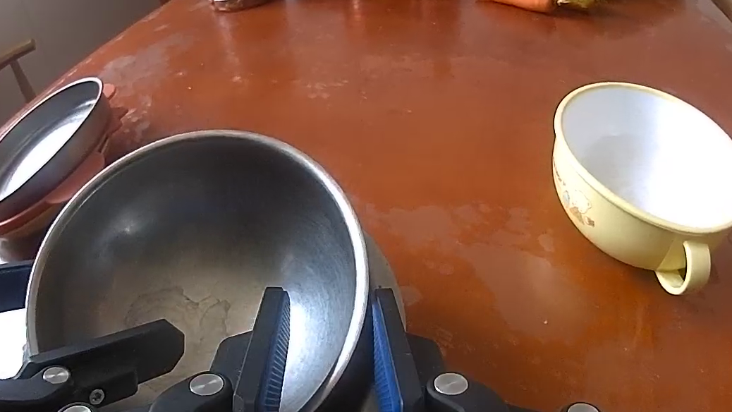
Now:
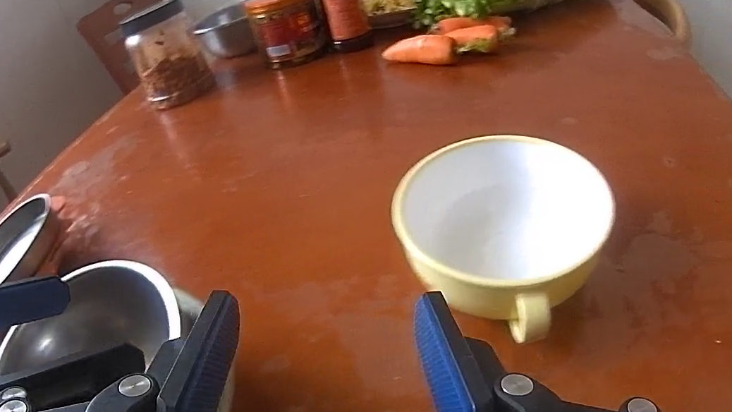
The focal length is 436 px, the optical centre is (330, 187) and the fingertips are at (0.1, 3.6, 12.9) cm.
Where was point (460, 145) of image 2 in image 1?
[600, 86]
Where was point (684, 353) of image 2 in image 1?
out of view
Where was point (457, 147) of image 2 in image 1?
[598, 87]
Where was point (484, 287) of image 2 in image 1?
[655, 227]
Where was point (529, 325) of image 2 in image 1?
[693, 274]
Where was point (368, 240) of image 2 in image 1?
[480, 169]
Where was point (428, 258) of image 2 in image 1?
[602, 187]
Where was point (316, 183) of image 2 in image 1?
[419, 102]
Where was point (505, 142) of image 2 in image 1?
[643, 92]
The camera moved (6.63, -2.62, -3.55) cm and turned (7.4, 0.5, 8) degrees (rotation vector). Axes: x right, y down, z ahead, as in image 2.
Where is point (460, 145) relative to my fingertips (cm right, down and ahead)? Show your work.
Match in image 1: (600, 86)
Lens distortion: too large to triangulate
Depth by eye ≈ 24.8 cm
Right of the camera ≈ 7.7 cm
Down from the camera ≈ -2.5 cm
From the fingertips = (right, down, depth) - fingertips = (7.7, -2.5, 24.8) - (0.1, 3.6, 12.9) = (7.6, -6.1, 11.9) cm
Between the fingers? no
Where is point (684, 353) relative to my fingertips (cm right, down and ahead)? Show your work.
Match in image 1: out of view, so can't triangulate
Depth by eye ≈ 14.9 cm
Right of the camera ≈ 17.4 cm
Down from the camera ≈ 8.2 cm
From the fingertips = (right, down, depth) - fingertips = (17.4, 8.2, 14.9) - (0.1, 3.6, 12.9) = (17.3, 4.6, 2.0) cm
Between the fingers? no
